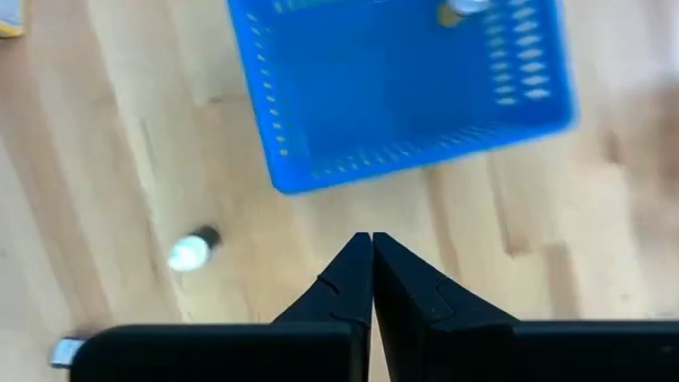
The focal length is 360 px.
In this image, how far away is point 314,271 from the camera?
0.792 ft

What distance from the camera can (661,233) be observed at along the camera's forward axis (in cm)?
24.3

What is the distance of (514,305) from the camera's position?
0.248 m

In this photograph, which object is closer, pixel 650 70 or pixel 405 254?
pixel 405 254

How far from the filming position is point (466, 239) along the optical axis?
0.791ft

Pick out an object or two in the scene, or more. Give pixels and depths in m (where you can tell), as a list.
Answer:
- blue basket (402,82): 0.228 m
- tiny white-capped bottle (190,251): 0.199 m
- small white-capped bottle (466,6)

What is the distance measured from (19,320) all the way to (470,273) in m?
0.303

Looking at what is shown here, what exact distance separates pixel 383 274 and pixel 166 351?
0.185 ft

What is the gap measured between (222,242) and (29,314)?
0.138m

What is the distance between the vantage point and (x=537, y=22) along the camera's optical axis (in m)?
0.179

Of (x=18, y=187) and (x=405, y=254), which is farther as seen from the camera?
(x=18, y=187)

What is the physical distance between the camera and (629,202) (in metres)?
0.240

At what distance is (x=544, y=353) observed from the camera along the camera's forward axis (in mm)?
36

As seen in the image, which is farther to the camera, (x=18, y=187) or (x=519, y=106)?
(x=18, y=187)

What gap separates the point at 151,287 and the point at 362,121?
0.176m

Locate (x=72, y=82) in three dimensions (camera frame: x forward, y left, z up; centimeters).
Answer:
(22.5, 16.6, 6.7)

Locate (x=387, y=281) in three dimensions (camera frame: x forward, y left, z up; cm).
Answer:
(8.2, -1.1, -2.0)

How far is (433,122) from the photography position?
231mm
